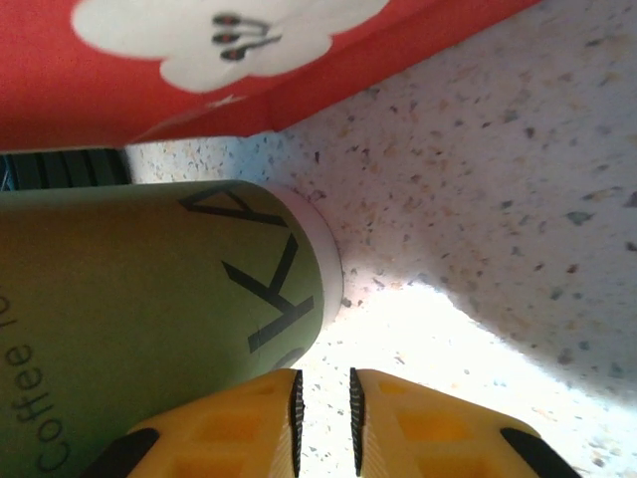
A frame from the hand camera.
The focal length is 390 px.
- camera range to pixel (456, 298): 106 millimeters
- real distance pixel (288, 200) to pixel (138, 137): 49 millimeters
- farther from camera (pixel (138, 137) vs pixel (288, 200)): pixel (288, 200)
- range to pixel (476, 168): 94 millimeters
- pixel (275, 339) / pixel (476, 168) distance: 66 millimeters
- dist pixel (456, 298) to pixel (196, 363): 68 millimeters
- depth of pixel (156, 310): 76 millimeters
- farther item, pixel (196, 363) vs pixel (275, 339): pixel (275, 339)
